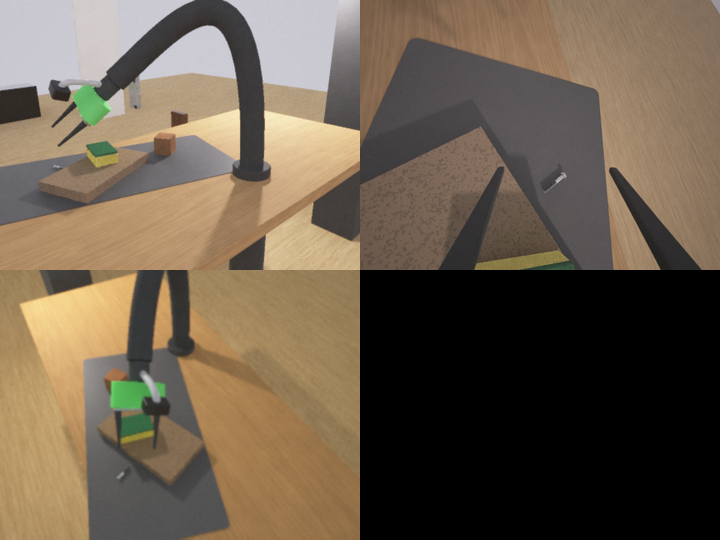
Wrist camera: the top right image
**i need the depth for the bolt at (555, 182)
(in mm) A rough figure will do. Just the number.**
203

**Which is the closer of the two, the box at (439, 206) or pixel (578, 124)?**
box at (439, 206)

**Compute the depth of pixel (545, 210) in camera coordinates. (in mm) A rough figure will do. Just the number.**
194

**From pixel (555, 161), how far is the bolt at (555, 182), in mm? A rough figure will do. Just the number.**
29

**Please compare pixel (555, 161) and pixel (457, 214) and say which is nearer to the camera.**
pixel (457, 214)

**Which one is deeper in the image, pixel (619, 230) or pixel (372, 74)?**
pixel (619, 230)

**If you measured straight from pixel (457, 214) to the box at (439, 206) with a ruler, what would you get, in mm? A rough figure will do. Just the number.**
18

